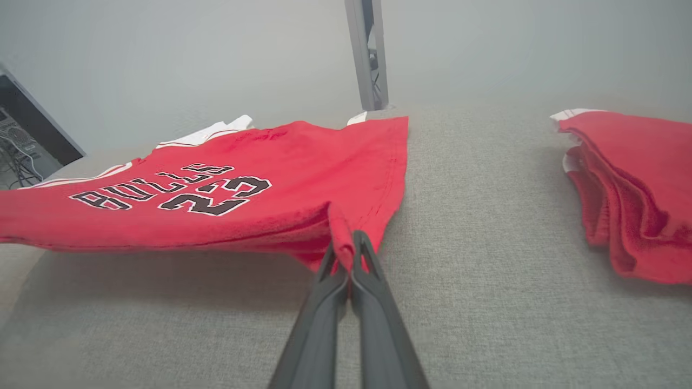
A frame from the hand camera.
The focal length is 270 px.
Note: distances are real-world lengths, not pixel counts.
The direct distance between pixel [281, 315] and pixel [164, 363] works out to 3.6 inches.
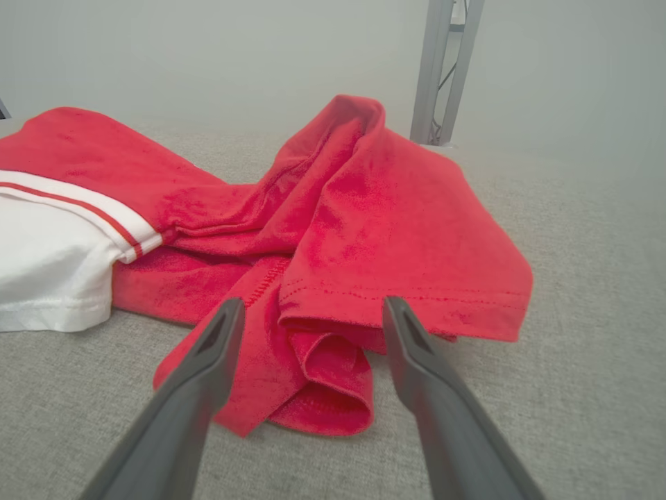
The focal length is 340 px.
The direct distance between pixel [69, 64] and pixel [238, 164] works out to 26.6 inches.
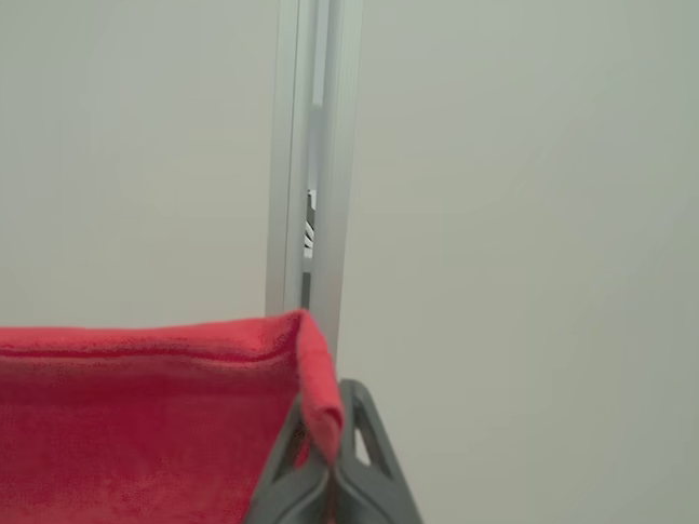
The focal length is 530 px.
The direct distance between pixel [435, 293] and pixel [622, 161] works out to 8.1 inches.
